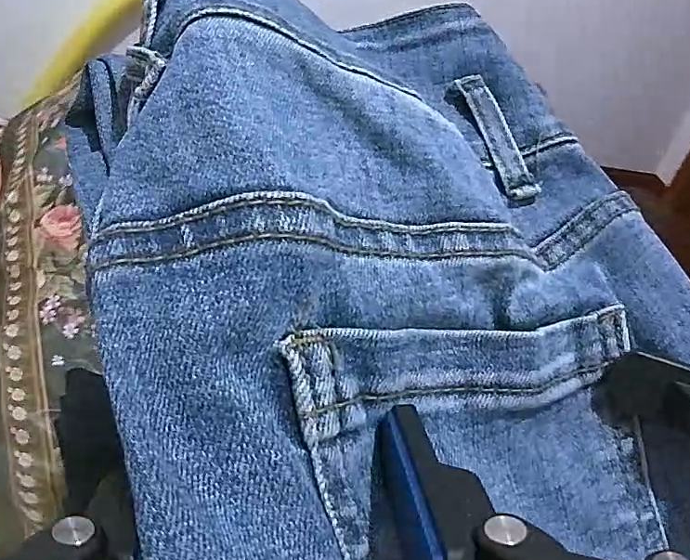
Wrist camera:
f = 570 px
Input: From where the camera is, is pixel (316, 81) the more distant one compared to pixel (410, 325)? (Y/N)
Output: Y
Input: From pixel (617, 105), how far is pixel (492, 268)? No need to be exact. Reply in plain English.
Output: About 217 centimeters, straight-line.
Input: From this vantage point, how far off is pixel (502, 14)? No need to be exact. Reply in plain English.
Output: Looks like 152 centimeters.
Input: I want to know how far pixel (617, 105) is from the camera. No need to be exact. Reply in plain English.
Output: About 196 centimeters from the camera.
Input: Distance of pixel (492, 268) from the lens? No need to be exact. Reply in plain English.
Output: Looks like 16 centimeters.
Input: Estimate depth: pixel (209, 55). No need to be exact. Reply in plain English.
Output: Somewhere near 14 centimeters.
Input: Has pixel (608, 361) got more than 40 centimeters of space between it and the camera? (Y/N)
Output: N
